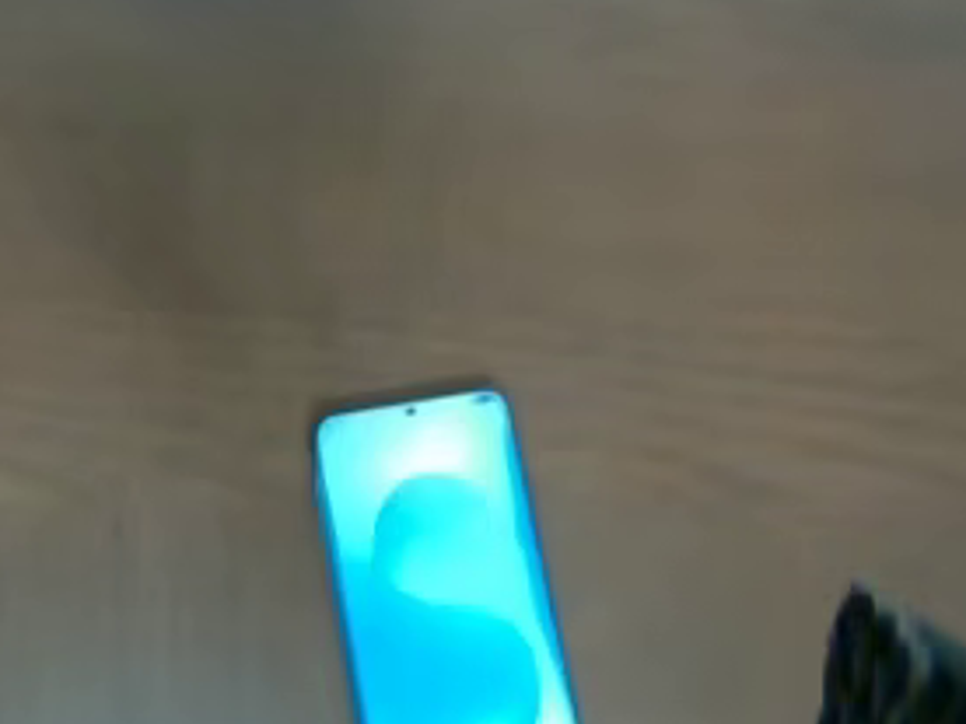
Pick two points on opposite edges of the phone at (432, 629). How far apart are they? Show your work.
Actual size ≈ 7.3 cm
Endpoints: (348, 647), (550, 606)
Size in the image = sqrt((550 - 348)^2 + (647 - 606)^2) = 206 px
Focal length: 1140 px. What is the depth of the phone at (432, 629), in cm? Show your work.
Distance from the camera = focal length * actual size / size in the image = 1140 * 7.3 / 206 = 40.4 cm
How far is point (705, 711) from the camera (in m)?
0.405
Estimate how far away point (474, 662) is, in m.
0.392
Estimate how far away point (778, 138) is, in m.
0.479
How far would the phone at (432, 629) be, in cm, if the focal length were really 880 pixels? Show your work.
Distance from the camera = focal length * actual size / size in the image = 880 * 7.3 / 206 = 31.2 cm
